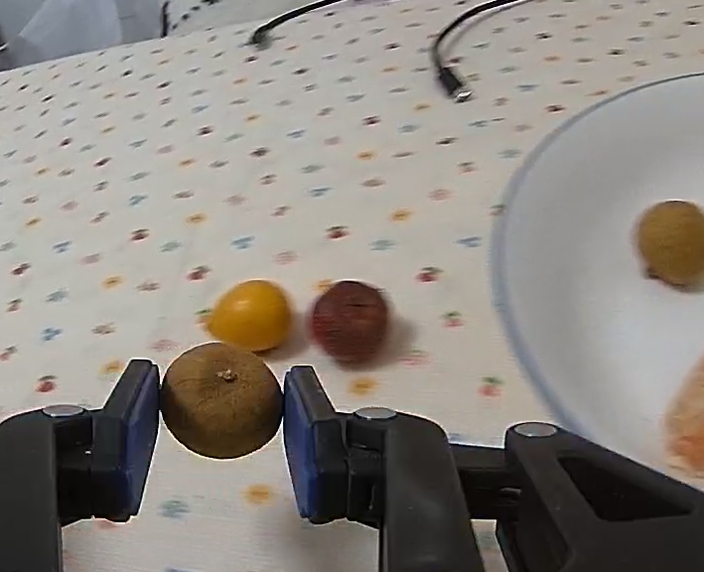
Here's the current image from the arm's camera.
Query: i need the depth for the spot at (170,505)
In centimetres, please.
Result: 20.7
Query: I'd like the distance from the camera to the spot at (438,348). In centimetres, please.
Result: 23.9
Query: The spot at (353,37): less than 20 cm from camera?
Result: Nope
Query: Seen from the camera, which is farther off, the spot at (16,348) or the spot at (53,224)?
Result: spot at (53,224)
